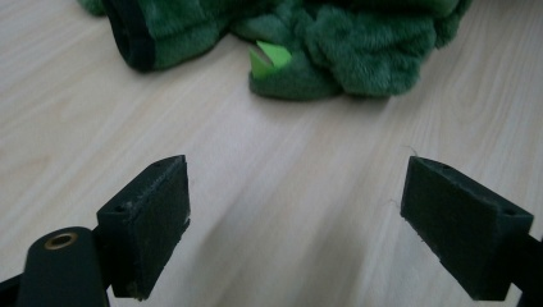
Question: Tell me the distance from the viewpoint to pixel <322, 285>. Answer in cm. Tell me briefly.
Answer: Looking through the camera, pixel <322, 285> is about 10.9 cm away.

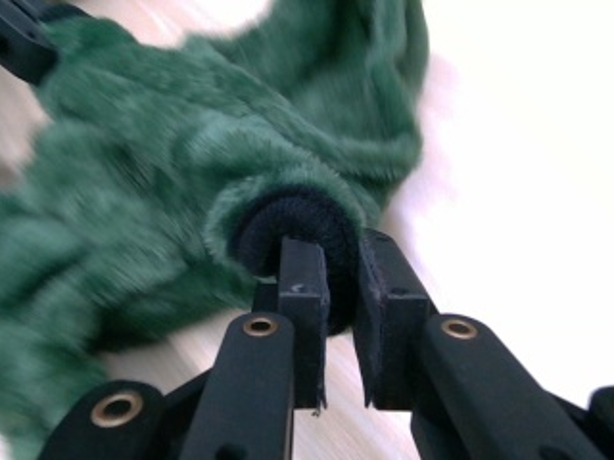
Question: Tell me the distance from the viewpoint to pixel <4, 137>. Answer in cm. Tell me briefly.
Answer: Looking through the camera, pixel <4, 137> is about 23.7 cm away.

